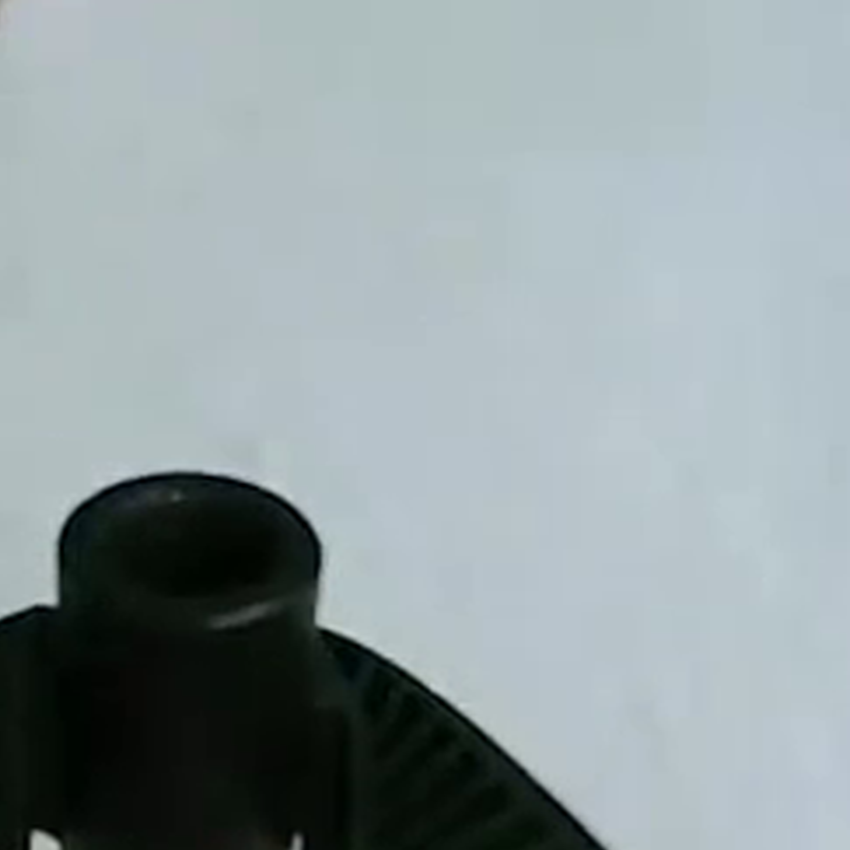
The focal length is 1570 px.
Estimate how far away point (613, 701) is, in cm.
24.6
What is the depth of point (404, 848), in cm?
10.4
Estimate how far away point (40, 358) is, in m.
0.256
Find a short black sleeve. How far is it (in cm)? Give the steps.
Position in the image: (183, 718)
Edges: (54, 729), (344, 729)
Apparent span = 344 − 54 = 290 px
Real span ≈ 2.3 cm
Distance = focal length × real span ÷ apparent span = 1570 × 2.3 ÷ 290 = 12.5 cm
